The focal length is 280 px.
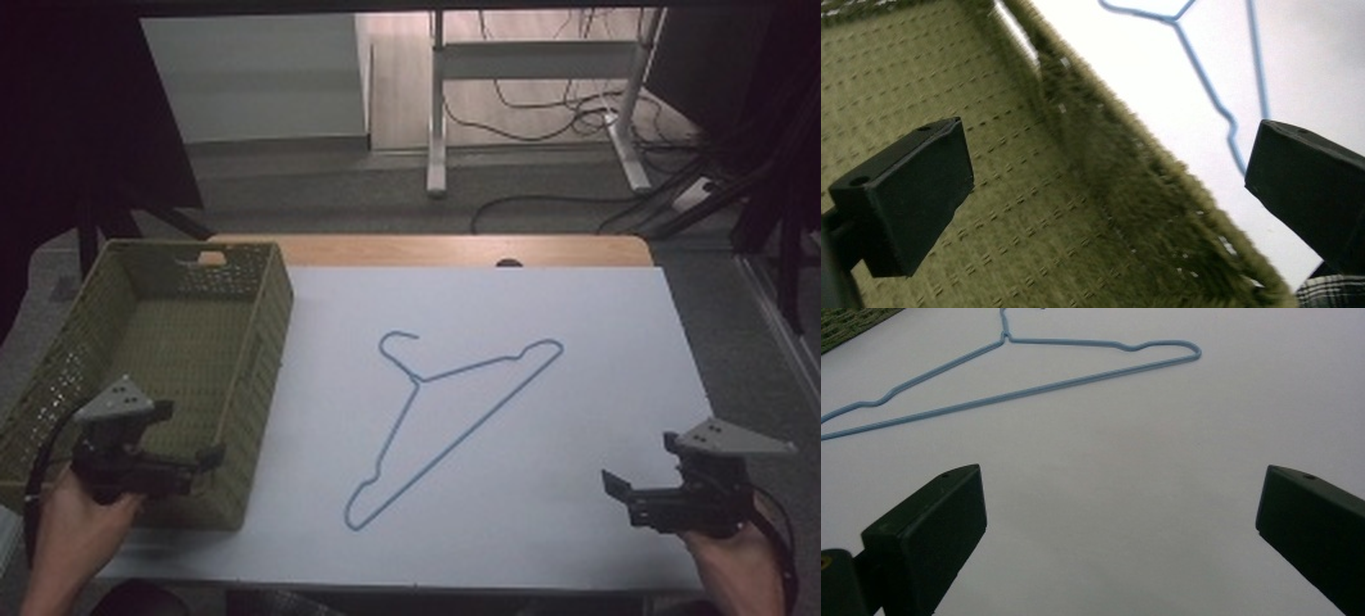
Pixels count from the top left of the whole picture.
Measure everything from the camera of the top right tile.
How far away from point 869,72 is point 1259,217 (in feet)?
1.178

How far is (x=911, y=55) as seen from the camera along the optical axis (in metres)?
0.260

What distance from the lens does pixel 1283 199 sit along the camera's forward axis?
75mm

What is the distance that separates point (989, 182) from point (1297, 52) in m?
0.390

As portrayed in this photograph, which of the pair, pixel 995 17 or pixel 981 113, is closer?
pixel 995 17

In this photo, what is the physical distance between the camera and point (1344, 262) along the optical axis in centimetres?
6.2

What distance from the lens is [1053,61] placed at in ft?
0.483

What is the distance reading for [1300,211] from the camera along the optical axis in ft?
0.233

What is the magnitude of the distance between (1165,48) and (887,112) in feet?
0.927

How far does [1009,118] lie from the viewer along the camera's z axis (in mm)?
240

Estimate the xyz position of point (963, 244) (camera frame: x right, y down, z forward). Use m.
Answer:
(-0.088, 0.061, 0.188)

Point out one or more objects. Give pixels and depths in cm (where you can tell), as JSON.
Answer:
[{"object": "hanger", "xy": [1213, 90]}, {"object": "olive woven basket", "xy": [1013, 192], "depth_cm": 21.0}]

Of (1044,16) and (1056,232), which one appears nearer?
(1056,232)

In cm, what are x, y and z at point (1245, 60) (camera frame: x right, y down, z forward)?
(17.8, -11.0, 32.5)

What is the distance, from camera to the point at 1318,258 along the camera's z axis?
0.220 m

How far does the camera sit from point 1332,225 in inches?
2.49

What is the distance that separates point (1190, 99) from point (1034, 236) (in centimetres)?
20.2

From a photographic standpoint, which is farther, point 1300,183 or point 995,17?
point 995,17
